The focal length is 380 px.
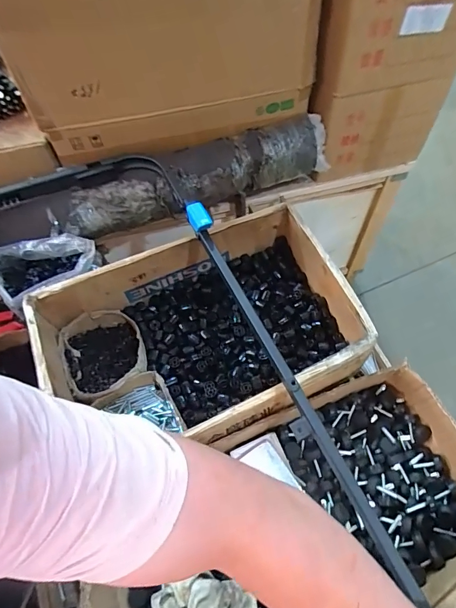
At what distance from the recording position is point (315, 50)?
2.555ft

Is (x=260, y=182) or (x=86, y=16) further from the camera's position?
(x=260, y=182)

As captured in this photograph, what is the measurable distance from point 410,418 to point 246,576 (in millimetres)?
488

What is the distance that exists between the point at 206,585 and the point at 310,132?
89.6 cm

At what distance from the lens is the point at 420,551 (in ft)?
1.87

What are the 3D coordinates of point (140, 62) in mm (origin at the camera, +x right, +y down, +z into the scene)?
(-145, -419, 700)

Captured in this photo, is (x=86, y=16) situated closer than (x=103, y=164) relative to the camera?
Yes

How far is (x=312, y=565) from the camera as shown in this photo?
295 mm

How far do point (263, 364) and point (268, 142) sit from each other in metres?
0.50

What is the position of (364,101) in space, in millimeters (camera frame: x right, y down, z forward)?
(321, -470, 854)

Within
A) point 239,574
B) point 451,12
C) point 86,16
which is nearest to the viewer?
point 239,574

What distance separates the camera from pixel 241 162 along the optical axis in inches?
33.81

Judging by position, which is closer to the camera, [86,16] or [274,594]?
[274,594]

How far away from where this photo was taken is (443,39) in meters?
0.77

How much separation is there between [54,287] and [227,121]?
0.50 m

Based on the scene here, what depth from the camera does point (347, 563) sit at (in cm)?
30.1

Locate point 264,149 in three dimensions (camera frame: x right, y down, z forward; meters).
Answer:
(0.088, -0.349, 0.864)

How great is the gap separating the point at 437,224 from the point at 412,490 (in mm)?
1501

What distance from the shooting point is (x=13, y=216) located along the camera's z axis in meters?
0.79

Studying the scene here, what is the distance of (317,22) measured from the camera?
2.381 ft

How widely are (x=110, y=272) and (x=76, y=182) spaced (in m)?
0.20

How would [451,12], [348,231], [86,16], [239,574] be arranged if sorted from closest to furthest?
1. [239,574]
2. [86,16]
3. [451,12]
4. [348,231]

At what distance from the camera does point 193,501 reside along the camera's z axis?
28.0cm
